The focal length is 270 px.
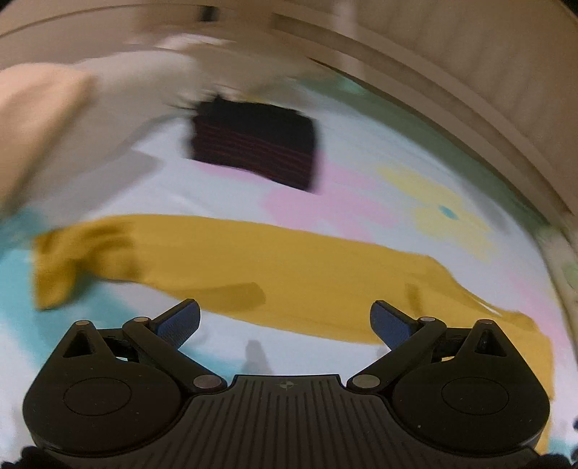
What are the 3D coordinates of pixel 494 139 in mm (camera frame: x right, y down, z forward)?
(861, -428, 807)

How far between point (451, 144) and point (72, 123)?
3.738 ft

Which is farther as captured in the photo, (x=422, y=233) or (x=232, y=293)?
(x=422, y=233)

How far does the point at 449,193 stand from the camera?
558 mm

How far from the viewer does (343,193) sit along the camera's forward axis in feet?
1.271

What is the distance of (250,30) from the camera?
71.8cm

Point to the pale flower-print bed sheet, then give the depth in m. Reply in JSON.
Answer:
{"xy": [361, 169], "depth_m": 0.459}

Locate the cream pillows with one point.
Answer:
(43,118)

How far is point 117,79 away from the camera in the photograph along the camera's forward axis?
0.253 metres

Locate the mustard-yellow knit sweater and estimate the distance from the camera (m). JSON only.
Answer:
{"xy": [289, 274], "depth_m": 0.253}

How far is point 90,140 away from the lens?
0.242 m

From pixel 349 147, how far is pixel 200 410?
531 mm

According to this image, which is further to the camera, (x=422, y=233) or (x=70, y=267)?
(x=422, y=233)

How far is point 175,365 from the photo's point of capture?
6.6cm

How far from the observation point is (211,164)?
336mm

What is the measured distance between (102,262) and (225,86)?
0.431 meters

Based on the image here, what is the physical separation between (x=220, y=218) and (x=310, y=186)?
145 millimetres

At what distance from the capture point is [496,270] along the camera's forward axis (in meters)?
0.414

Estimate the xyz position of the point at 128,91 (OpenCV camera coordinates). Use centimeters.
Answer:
(-21.4, -20.5, 27.7)

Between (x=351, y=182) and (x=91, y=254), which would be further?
(x=351, y=182)
